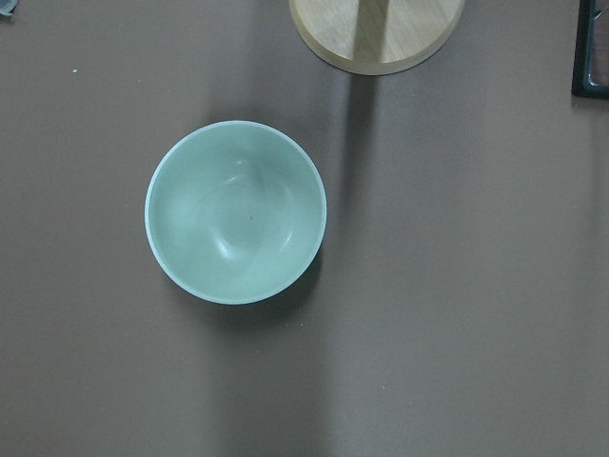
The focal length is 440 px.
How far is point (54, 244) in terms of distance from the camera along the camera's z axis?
38.8 centimetres

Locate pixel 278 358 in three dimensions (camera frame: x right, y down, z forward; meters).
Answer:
(-0.022, 0.109, 0.365)

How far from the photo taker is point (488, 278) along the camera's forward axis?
357 millimetres

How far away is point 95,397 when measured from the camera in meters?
0.374

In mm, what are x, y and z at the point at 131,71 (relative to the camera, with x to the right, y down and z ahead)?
(-155, -139, 394)

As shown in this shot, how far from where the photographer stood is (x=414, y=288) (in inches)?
14.21

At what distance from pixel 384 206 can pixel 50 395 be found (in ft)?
1.081

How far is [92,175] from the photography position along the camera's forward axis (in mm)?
390

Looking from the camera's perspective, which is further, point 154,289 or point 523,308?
point 154,289

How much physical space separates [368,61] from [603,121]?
199mm

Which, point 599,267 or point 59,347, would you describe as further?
point 59,347

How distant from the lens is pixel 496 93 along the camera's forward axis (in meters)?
0.367

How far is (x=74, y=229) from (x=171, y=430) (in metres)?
0.193

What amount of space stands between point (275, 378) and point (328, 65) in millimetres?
270

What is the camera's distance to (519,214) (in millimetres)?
358

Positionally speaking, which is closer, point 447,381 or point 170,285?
point 447,381

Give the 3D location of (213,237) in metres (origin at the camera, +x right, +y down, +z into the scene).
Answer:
(-0.077, 0.009, 0.369)

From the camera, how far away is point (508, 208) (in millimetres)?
359

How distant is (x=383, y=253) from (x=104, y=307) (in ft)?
0.803

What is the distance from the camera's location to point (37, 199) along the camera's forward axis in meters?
0.392

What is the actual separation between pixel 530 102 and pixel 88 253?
0.398 m
